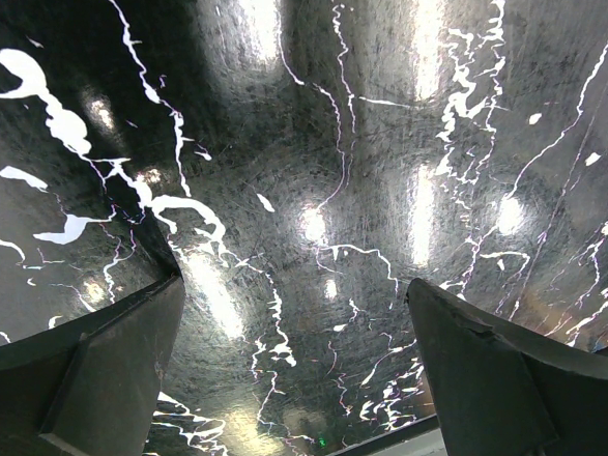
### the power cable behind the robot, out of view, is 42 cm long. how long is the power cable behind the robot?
the power cable is 42 cm long.

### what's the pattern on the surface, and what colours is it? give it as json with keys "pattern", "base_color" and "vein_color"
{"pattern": "marble-like veins", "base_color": "black", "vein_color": "white"}

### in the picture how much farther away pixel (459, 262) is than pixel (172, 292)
56 mm.

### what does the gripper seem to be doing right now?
it seems to be hovering with its jaws open and nothing between them, so no clear task is going on yet.

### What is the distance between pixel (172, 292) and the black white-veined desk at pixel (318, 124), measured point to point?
76 mm.

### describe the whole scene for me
two dark gripper fingers reach in from the bottom left and bottom right over a glossy black surface with white marble-like veins. bright light reflections show up across the surface, and there are no separate objects resting on it in view.

